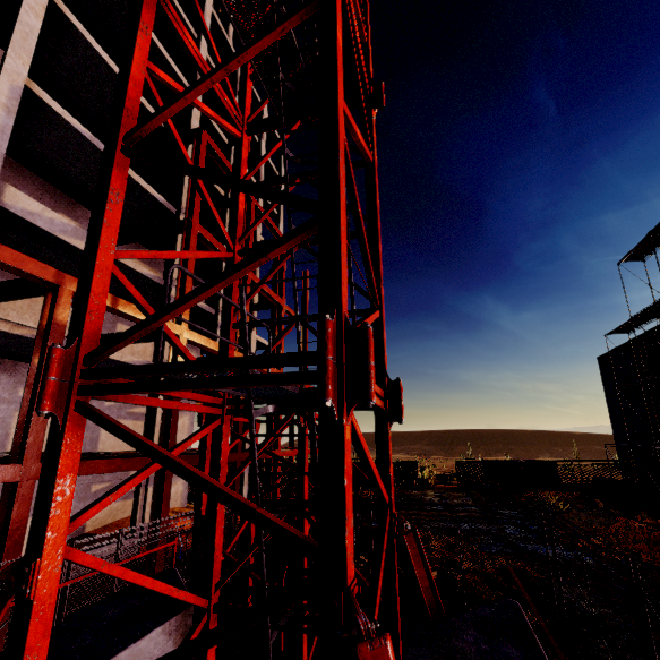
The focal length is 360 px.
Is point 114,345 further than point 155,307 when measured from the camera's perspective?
No

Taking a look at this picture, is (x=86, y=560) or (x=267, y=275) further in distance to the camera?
(x=267, y=275)

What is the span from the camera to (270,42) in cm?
374

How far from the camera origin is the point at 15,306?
1078cm

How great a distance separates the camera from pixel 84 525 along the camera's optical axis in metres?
16.2

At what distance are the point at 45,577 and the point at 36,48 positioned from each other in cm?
2024

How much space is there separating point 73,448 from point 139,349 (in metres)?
19.5

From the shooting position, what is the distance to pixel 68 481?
289 centimetres

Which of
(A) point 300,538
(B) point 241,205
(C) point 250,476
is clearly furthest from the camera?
(C) point 250,476

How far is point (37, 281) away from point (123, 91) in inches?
229

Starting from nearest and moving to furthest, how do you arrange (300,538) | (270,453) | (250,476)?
(300,538) → (270,453) → (250,476)

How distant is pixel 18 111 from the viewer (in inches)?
510

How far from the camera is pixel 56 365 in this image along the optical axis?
2.94 m

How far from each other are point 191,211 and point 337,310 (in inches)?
492

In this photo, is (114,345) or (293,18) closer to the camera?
(114,345)

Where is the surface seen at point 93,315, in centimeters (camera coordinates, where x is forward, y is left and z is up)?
(328, 213, 13)

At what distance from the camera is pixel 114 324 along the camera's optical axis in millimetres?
18976

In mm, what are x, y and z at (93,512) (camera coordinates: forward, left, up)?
(3115, 2064, -1593)

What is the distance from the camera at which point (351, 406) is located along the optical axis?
2.39m

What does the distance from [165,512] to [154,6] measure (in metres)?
11.1

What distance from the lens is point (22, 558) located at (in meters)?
2.66

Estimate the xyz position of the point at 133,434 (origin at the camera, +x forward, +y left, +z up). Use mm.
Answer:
(2793, 1530, -812)

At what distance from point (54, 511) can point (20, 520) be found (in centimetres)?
580
